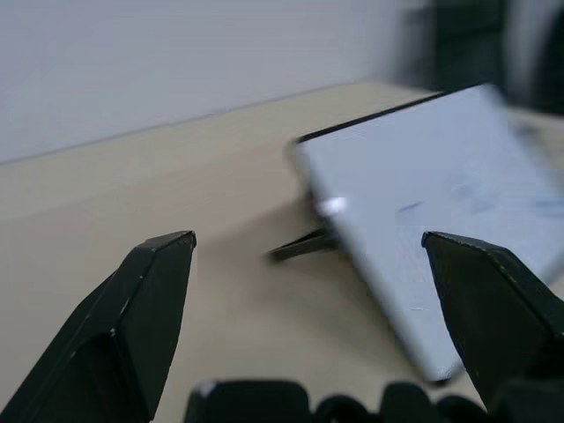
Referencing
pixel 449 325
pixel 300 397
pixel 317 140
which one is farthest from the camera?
pixel 317 140

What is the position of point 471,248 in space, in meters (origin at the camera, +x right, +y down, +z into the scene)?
(0.044, 0.008, 0.081)

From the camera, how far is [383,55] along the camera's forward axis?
85.6 centimetres

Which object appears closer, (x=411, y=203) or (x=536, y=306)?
(x=536, y=306)

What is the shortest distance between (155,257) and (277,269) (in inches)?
9.17

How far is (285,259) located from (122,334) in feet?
0.829

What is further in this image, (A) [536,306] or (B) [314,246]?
(B) [314,246]

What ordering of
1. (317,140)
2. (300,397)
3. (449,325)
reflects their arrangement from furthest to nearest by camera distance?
1. (317,140)
2. (449,325)
3. (300,397)

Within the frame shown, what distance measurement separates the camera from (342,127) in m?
0.278

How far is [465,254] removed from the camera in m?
0.083

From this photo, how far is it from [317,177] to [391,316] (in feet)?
0.356

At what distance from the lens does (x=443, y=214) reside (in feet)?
0.932

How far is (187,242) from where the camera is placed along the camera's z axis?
0.317 feet

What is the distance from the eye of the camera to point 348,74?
0.830 m

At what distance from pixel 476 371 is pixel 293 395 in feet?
0.151

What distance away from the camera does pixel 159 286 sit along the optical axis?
0.073 meters

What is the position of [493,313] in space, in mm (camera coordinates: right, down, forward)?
(43, 21, 71)

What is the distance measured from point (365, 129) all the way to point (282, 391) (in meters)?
0.261

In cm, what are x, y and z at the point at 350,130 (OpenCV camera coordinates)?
(5.4, -6.7, 28.1)

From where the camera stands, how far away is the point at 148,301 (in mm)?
68

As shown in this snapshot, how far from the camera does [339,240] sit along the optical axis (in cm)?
24.5
